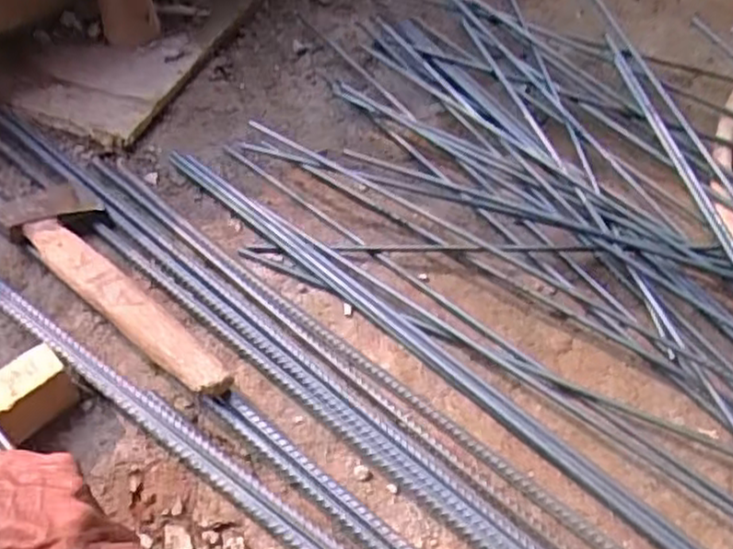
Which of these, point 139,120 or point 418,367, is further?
point 139,120

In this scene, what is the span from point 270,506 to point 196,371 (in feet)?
0.366

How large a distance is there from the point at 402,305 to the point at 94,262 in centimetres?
26.5

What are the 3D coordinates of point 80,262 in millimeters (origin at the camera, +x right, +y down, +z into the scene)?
(-236, -9, 606)

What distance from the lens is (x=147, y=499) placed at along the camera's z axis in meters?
0.564

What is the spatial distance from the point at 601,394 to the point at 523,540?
0.492ft

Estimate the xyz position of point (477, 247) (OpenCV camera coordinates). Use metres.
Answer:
(0.104, -0.026, 0.690)

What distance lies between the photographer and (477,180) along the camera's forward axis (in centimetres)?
75.4

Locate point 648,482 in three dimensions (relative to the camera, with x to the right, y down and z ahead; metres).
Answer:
(0.219, 0.161, 0.569)

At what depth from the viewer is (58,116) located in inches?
30.46

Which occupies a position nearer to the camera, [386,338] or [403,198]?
[386,338]

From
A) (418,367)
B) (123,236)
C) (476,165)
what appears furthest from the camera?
(476,165)

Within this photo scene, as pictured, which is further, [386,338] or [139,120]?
[139,120]

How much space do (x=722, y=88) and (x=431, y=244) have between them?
427 mm

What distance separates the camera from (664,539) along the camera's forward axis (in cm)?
53.3

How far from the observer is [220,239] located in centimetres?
69.1

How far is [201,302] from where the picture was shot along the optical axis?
0.644 meters

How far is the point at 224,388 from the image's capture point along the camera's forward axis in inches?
21.68

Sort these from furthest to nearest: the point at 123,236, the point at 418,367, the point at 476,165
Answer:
the point at 476,165
the point at 123,236
the point at 418,367

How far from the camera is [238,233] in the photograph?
0.698m

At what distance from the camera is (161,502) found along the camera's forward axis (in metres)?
0.559

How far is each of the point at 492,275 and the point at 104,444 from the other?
364 mm

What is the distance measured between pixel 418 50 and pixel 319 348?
407mm
